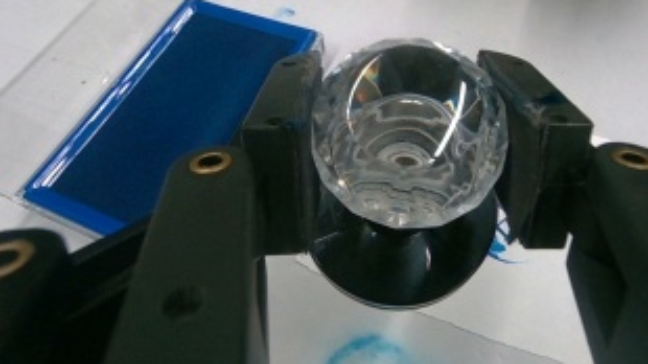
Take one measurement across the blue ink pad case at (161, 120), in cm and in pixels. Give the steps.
Actual size ≈ 13.2 cm
Edge pixels: (72, 221), (254, 17)
Size in pixels = √((254 − 72)² + (221 − 17)²) = 273 px
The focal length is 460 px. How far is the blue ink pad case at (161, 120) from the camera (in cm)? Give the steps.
Distance = focal length × actual size ÷ size in pixels = 460 × 13.2 ÷ 273 = 22.2 cm
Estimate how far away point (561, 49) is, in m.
0.247
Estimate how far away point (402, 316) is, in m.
0.180
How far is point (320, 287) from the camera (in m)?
0.187
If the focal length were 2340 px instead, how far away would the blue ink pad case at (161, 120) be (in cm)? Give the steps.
Distance = focal length × actual size ÷ size in pixels = 2340 × 13.2 ÷ 273 = 113.1 cm
